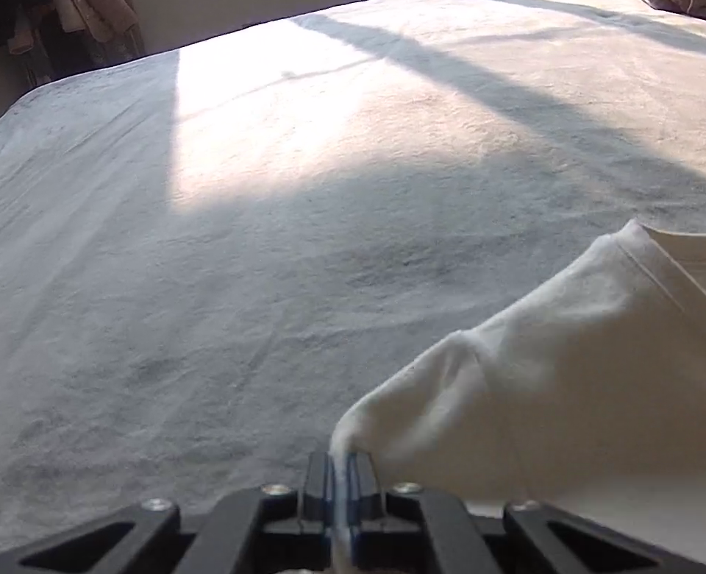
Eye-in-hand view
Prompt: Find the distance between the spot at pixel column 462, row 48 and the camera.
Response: ~61.2 cm.

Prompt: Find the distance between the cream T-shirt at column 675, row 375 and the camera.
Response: ~15.4 cm.

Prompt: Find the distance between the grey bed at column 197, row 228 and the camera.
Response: ~36.0 cm.

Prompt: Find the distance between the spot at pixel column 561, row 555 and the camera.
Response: ~7.2 cm.

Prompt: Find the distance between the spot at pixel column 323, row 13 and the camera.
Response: ~113.1 cm.

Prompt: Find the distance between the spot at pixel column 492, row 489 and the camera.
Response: ~14.8 cm.

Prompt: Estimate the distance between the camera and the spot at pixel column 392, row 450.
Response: ~15.3 cm.

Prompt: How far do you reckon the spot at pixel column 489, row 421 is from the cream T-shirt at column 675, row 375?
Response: ~6.4 cm.

